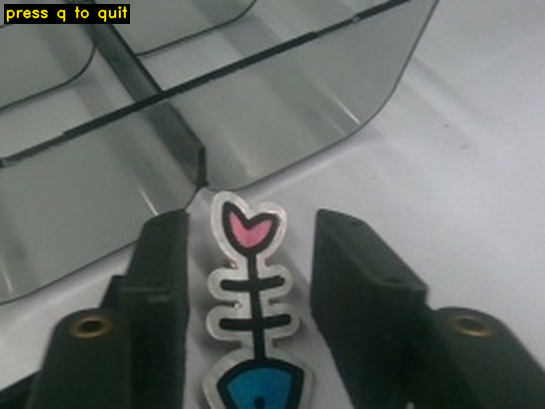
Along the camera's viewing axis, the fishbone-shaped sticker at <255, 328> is 101 mm out.
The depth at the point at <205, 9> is 151 mm.
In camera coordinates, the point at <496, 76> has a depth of 166 mm.
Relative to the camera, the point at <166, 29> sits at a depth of 147 mm.
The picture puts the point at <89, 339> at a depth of 58 mm.
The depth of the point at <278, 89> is 99 mm.
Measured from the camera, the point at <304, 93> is 107 mm away.
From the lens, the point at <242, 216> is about 108 mm away.
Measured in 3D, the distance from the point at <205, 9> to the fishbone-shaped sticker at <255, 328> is 104 mm.
